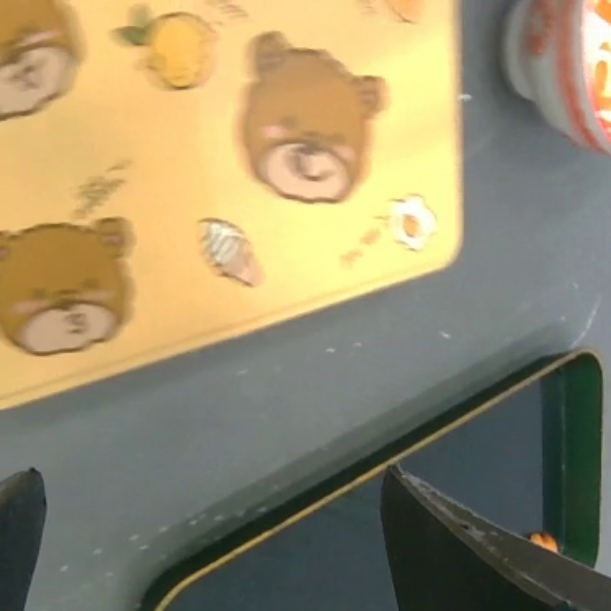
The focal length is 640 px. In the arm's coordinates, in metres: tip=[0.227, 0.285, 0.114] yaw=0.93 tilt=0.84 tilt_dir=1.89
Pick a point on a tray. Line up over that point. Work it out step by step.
Tray: at (115, 187)
Where the gripper would land: (65, 401)
Error right in the image ≈ -0.004 m
Error up in the image ≈ 0.069 m
Image right, in the arm's axes = (cos(yaw), sin(yaw)) = (cos(0.93), sin(0.93)) = (0.598, 0.802)
Image up, in the arm's axes = (-sin(yaw), cos(yaw)) = (-0.802, 0.598)
Move = error right * image right + error up * image up = -0.004 * (0.598, 0.802) + 0.069 * (-0.802, 0.598) = (-0.058, 0.038) m
Goal = tip + move = (0.227, 0.285) + (-0.058, 0.038) = (0.169, 0.323) m
Length of the move = sqrt((-0.058)^2 + 0.038^2) = 0.069 m
Lined up already (within 0.02 m)? 0.069 >= 0.02, so no
